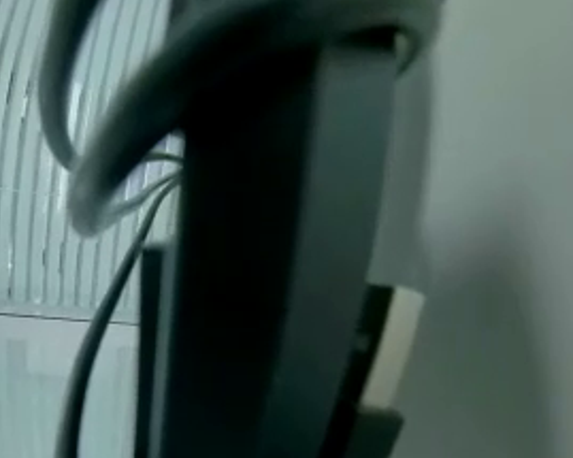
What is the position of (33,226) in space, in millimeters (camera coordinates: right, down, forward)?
(-295, -15, 308)

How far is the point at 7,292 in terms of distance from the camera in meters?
0.29

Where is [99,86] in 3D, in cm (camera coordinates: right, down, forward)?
(-20.9, -18.0, 33.4)

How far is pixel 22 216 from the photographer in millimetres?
300

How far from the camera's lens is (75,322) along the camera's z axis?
0.32m

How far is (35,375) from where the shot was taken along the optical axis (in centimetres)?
30.7

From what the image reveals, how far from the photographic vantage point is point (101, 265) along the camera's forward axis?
35.6 cm

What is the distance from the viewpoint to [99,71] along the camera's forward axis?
0.33 m

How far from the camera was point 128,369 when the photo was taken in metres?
0.37

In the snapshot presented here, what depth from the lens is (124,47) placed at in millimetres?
344

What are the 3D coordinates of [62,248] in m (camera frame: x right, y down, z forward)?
(-0.268, 0.014, 0.329)

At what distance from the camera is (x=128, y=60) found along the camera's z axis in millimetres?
348
